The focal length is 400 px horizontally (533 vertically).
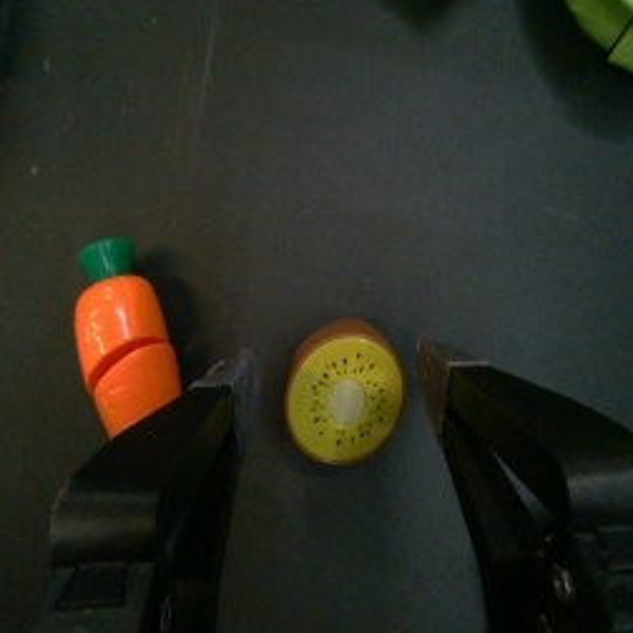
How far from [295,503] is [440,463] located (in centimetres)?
6.5

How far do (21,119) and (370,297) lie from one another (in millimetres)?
164

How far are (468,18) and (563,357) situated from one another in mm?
121

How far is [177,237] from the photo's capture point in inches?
6.76

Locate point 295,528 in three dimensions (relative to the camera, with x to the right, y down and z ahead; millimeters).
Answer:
(-9, 70, 173)

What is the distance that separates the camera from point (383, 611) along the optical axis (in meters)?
0.173

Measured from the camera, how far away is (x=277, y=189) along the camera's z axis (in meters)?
0.172

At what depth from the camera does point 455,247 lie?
0.172 metres

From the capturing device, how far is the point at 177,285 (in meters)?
0.171

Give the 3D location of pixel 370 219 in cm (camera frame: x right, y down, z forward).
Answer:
(2.4, -3.2, 17.2)

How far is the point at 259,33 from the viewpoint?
174 mm

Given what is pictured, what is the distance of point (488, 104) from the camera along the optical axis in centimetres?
17.3

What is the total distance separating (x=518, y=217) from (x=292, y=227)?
10.0 centimetres

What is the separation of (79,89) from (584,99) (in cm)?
22.5

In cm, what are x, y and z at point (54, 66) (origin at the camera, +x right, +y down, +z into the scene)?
(-11.6, -8.3, 17.3)

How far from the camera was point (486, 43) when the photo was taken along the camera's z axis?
174 mm

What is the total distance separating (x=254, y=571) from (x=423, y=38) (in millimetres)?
192

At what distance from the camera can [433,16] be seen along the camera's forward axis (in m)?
0.174
